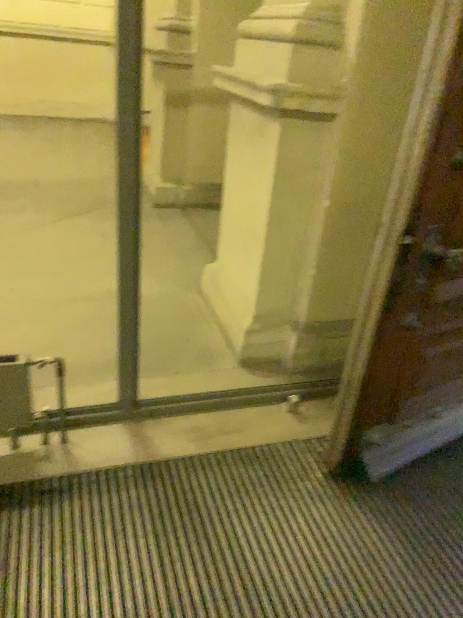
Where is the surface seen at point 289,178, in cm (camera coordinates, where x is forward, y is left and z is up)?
(230, -26, 56)

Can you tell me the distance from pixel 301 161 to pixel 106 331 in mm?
1349

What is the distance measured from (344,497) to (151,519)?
2.32 ft

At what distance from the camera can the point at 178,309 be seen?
10.1 ft

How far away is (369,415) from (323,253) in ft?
2.79

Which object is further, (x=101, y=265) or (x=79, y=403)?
(x=101, y=265)

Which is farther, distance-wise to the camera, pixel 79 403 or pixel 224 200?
pixel 224 200

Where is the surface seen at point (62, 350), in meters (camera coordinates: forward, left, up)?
(2.57, 0.85, -0.24)

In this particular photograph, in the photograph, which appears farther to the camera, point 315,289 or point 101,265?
point 101,265

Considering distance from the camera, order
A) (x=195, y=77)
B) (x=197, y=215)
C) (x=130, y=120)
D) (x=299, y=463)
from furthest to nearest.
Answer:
(x=197, y=215) → (x=195, y=77) → (x=299, y=463) → (x=130, y=120)

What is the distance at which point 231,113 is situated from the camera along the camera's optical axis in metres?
2.82

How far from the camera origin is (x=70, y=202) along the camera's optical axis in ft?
15.1

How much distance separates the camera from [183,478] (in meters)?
1.90

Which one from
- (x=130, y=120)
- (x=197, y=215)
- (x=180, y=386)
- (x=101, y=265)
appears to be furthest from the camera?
(x=197, y=215)

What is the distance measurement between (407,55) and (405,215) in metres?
0.94

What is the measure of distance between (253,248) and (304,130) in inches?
24.2

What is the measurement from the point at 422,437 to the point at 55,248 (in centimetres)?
277

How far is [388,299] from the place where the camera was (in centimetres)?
163

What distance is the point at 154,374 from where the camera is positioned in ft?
8.08

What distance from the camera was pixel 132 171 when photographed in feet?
5.71

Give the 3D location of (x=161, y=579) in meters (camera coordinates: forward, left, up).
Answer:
(1.54, 0.21, -0.83)

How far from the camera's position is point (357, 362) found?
1.73 m

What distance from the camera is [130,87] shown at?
160 centimetres
